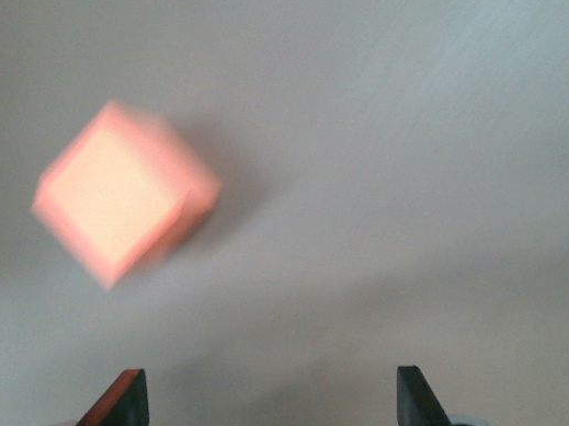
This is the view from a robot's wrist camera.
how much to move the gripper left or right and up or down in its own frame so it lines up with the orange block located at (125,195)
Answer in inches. Go 2.8 in to the left and 2.6 in up.
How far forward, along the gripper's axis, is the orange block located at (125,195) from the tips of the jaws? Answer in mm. 45 mm in the pointing direction.
